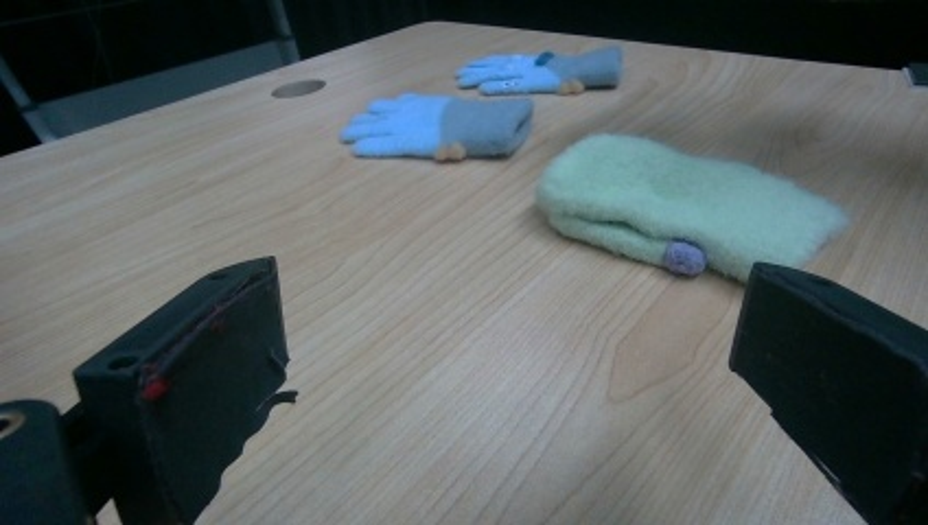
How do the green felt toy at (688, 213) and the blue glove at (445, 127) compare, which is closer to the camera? The green felt toy
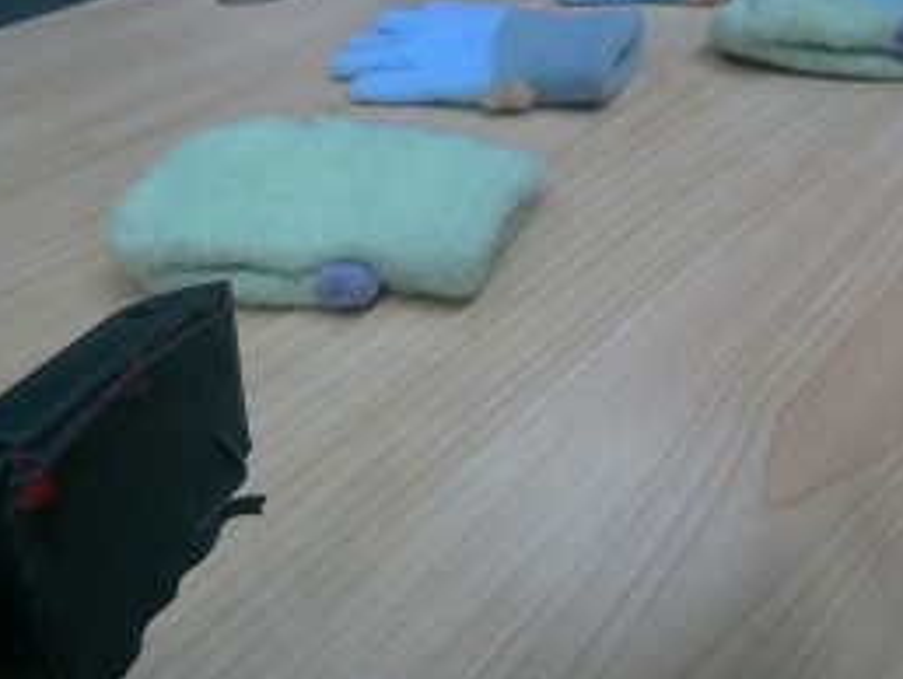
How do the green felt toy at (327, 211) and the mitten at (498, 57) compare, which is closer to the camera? The green felt toy
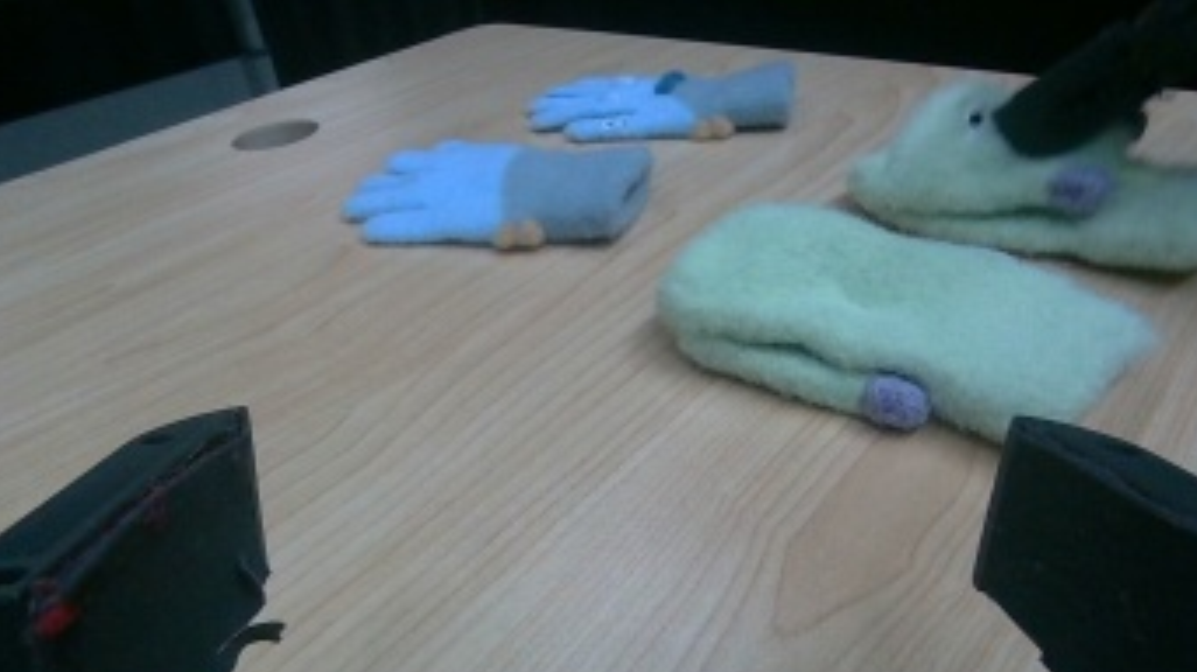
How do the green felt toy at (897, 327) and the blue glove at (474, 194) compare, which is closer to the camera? The green felt toy
